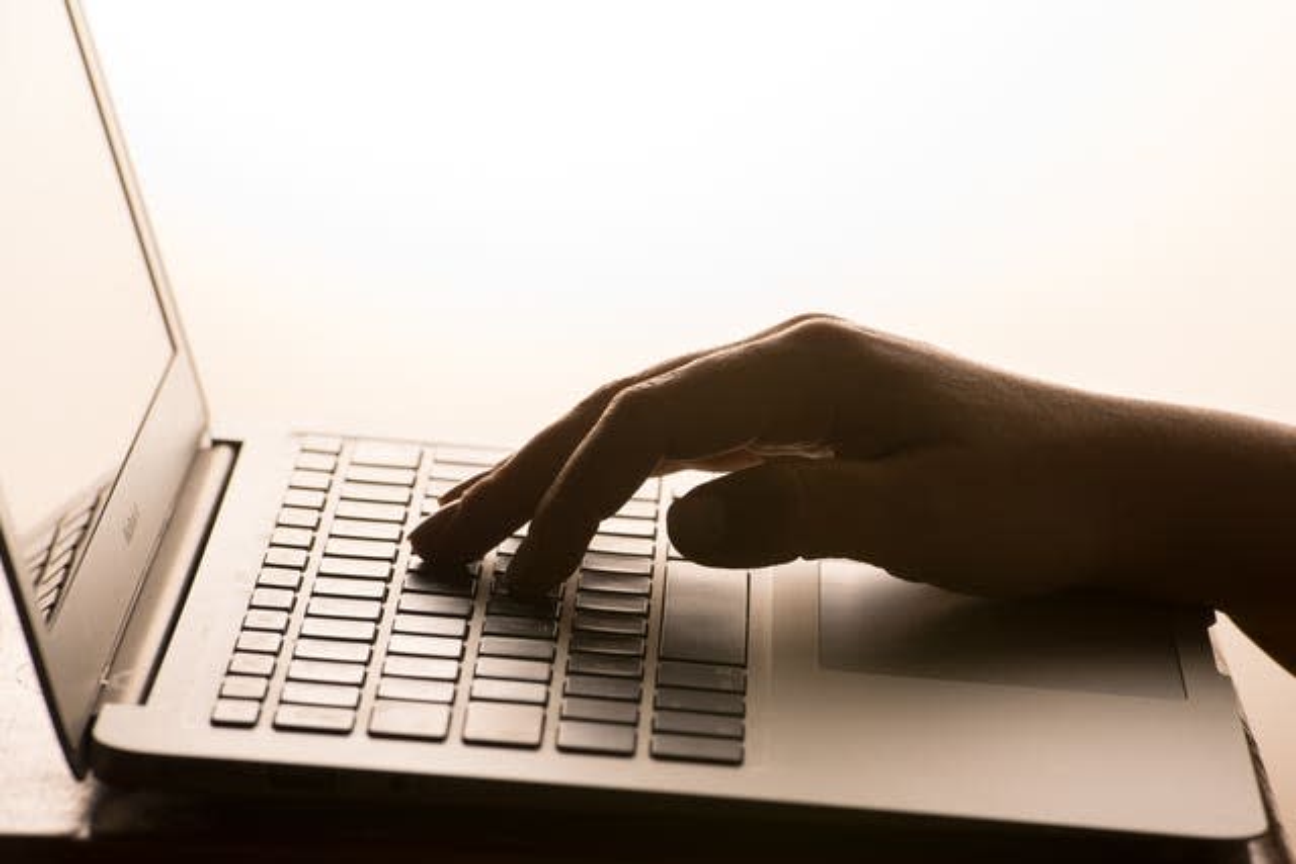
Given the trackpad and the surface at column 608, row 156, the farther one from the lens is the surface at column 608, row 156.
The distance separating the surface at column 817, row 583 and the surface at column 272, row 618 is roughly eleven centimetres.
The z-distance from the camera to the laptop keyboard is fifty-one centimetres.
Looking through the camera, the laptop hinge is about fifty-three centimetres away.
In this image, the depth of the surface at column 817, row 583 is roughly fifty-three centimetres.
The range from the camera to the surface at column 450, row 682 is forty-nine centimetres.
